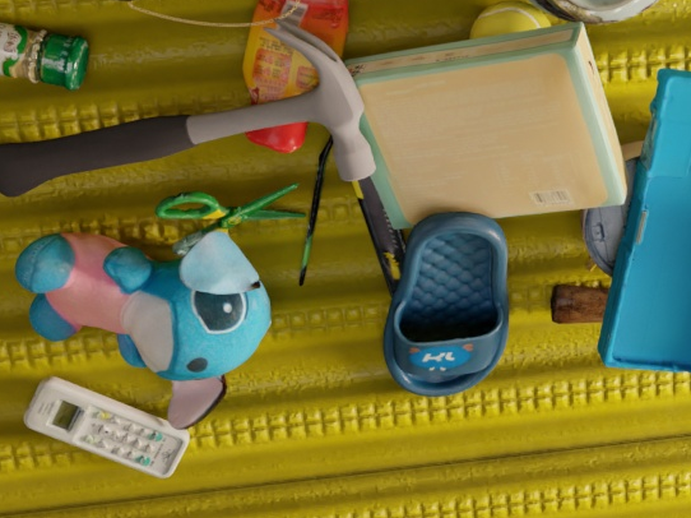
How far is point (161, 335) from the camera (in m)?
0.878
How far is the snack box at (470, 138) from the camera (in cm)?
88.2
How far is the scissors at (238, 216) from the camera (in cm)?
93.2
